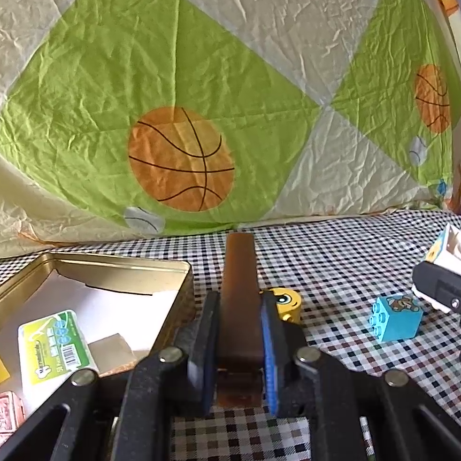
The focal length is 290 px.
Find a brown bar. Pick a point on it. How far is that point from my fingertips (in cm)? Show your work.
Where the fingertips would meet: at (238, 301), depth ≈ 13.1 cm
Brown bar: at (241, 345), depth ≈ 9.1 cm
Ahead = object depth - fingertip depth = 9.1 - 13.1 = -4.0 cm
Right of the fingertips ≈ 0.1 cm
Down from the fingertips ≈ 0.5 cm
Straight-line distance = √(ahead² + right² + down²) = √((-4.0)² + 0.1² + 0.5²) = 4.0 cm
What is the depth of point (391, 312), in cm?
21.7
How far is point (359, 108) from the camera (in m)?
0.446
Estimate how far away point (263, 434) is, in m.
0.149
